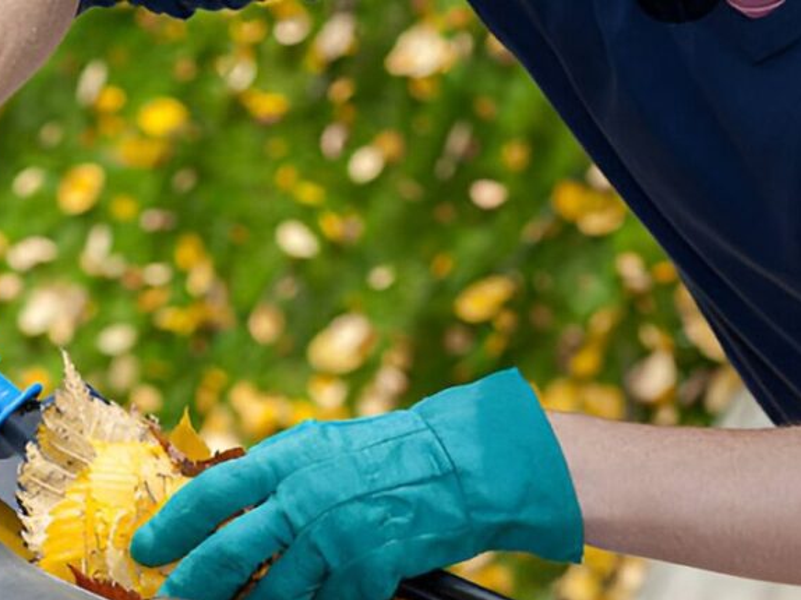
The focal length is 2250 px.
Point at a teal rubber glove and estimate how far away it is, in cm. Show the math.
Position in the image: (369, 507)
Endpoints: (137, 558), (561, 455)
Span in pixels = √((561 - 137)² + (558 - 455)²) = 436 px
Physical span ≈ 23.9 cm
Distance from the camera = focal length · physical span / span in pixels = 2250 · 23.9 / 436 = 123.3 cm
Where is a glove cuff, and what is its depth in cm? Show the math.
Position in the image: (508, 466)
Endpoints: (463, 385), (565, 561)
Span in pixels = √((565 - 463)² + (561 - 385)²) = 203 px
Physical span ≈ 11.3 cm
Distance from the camera = focal length · physical span / span in pixels = 2250 · 11.3 / 203 = 125.2 cm
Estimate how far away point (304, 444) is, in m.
1.243
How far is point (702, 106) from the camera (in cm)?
136.0
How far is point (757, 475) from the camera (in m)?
1.231
